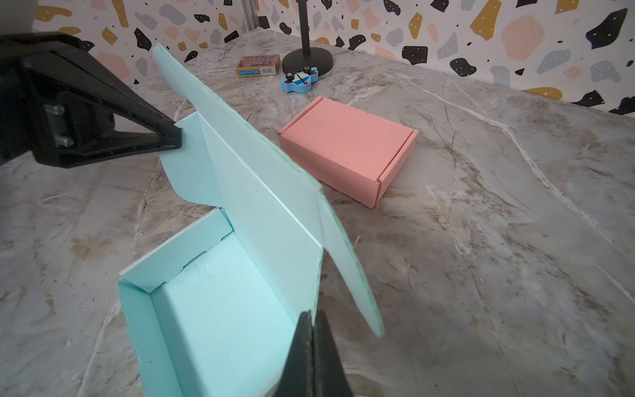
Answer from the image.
Quick sanity check: is the pink box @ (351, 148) closer than 0.4 m to the end effector tips? Return a boolean. True
State the lateral offset of the toy @ (298, 81) with respect to the gripper tips. (Unit: m) Reply in plain English. Laterally, the toy @ (298, 81) lies away from the gripper tips by 0.020 m left.
Forward distance along the gripper's axis, fingertips to the toy @ (298, 81) (m)? Reply in plain English. Measured along the approach axis, the fingertips are short of the toy @ (298, 81) by 0.414 m.
Identify whether the end effector should move up or down in the wrist image to point at the toy @ (298, 81). Reply in plain English. Going by the hand-eye camera, the hand must shift toward the toy @ (298, 81) up.
